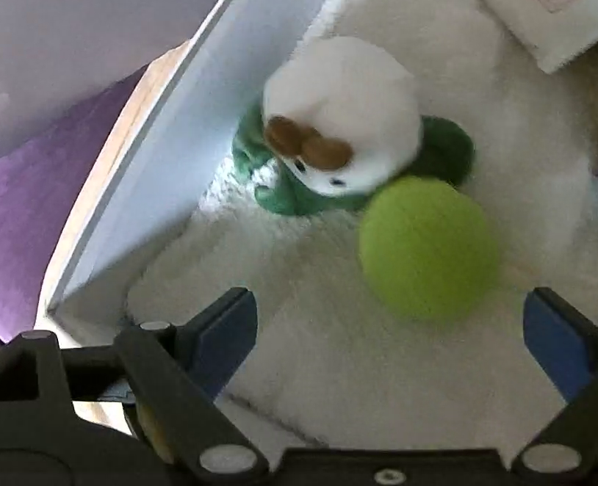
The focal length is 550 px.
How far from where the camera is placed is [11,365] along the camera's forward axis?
8.7 centimetres

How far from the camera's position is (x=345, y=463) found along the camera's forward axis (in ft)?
0.210

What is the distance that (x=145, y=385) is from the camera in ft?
0.277

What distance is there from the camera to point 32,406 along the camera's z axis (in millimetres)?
74

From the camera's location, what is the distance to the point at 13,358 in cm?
8.9

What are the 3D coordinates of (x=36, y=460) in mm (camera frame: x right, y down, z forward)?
(-36, 29, 63)

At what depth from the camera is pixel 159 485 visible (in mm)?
60

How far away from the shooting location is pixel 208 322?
11.5 centimetres

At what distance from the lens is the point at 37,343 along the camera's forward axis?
9.3 centimetres

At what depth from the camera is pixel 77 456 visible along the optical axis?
0.211 ft
